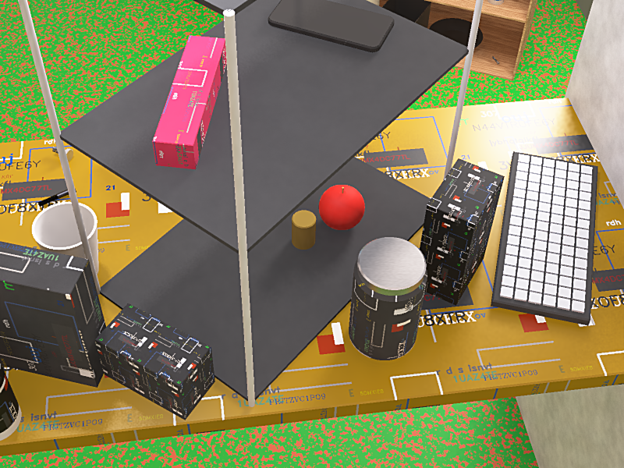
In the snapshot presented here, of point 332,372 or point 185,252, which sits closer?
point 332,372

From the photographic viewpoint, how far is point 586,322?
1.200 m

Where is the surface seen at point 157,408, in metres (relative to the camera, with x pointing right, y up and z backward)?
(-0.189, -0.214, -1.111)

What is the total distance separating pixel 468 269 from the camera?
119.3 cm

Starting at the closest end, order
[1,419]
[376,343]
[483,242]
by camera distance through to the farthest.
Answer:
1. [1,419]
2. [376,343]
3. [483,242]

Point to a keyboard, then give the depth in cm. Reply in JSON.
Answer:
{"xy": [547, 239], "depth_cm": 128.8}

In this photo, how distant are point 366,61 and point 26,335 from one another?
1.720 ft

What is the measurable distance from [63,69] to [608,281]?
6.125 feet

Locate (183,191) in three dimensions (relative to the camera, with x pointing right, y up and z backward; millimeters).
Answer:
(-135, 45, -954)

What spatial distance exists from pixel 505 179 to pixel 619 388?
0.376m

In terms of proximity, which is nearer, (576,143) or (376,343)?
(376,343)

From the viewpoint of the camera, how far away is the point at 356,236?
1.295m

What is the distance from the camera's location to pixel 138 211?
4.348 feet

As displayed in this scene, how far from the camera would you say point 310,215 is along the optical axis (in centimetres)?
125.4

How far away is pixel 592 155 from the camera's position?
1.423m

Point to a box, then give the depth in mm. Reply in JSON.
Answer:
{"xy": [190, 103], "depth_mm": 992}

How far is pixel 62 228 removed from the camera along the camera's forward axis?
1228mm

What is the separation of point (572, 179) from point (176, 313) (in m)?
0.623

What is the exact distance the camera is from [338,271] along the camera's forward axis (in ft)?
4.109
